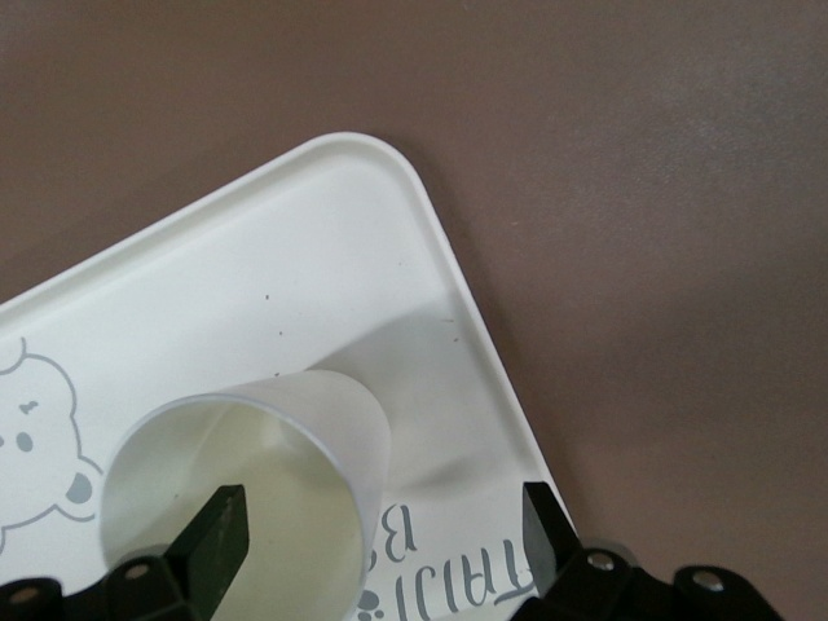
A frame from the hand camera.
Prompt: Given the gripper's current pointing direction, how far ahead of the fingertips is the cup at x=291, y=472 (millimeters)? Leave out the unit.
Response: 42

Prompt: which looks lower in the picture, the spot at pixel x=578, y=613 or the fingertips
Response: The spot at pixel x=578, y=613.

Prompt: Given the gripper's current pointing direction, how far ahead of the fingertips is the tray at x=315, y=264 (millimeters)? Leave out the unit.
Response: 51

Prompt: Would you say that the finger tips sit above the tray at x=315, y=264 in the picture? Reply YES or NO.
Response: NO.

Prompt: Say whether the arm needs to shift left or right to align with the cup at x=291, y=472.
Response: left

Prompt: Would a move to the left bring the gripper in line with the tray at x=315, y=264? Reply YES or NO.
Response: YES.

